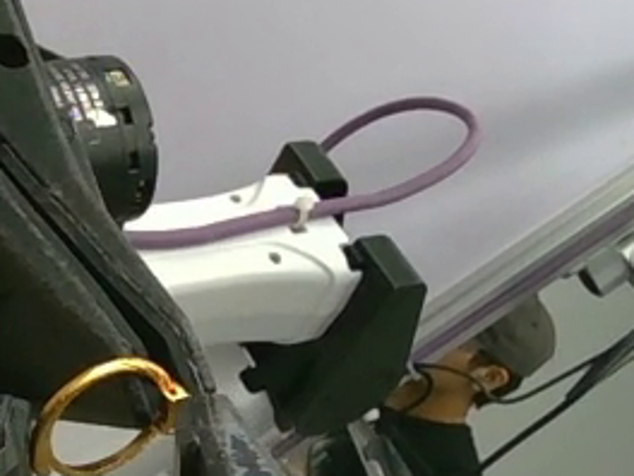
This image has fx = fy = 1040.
How far does the camera sit from point (190, 268)?
a: 11.7cm
b: 47.5cm
c: 23.6cm
b
Say the depth of point (219, 239).
a: 49.2cm
b: 29.3cm
c: 17.4cm
d: 10.4cm
a
For this image, is the camera closer to point (366, 359) or not, when compared with point (344, 135)?
a: Yes
b: No
a
